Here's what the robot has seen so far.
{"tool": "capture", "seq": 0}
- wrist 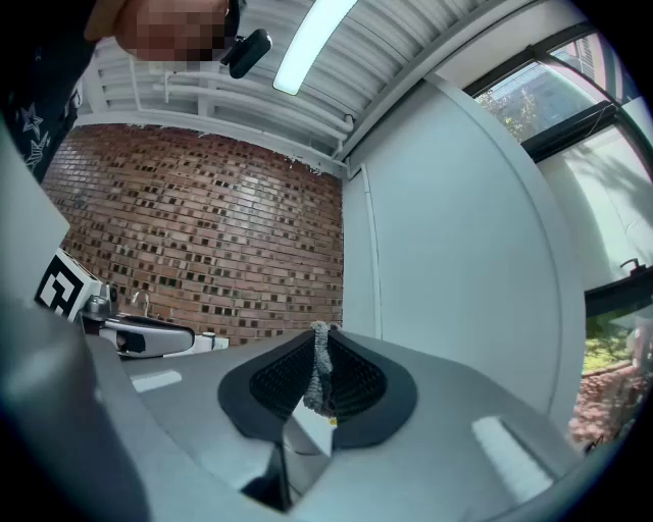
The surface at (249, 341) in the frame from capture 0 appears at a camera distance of 81.8 cm.
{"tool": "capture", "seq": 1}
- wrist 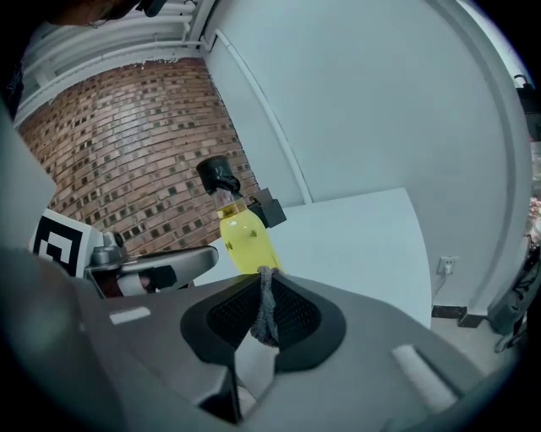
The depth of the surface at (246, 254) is 11.2 cm.
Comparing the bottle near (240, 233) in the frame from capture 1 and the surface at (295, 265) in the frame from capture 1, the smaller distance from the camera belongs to the bottle near (240, 233) in the frame from capture 1.
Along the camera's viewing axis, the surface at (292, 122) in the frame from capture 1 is 52.4 cm out.
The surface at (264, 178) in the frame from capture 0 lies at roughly 114.5 cm from the camera.
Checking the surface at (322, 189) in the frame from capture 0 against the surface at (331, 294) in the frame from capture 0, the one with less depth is the surface at (331, 294) in the frame from capture 0.
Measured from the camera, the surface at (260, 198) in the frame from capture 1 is 54.3 cm away.
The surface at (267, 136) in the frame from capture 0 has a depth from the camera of 110.5 cm.
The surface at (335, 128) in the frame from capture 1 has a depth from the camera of 40.7 cm.
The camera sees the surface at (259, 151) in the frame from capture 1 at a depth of 76.1 cm.
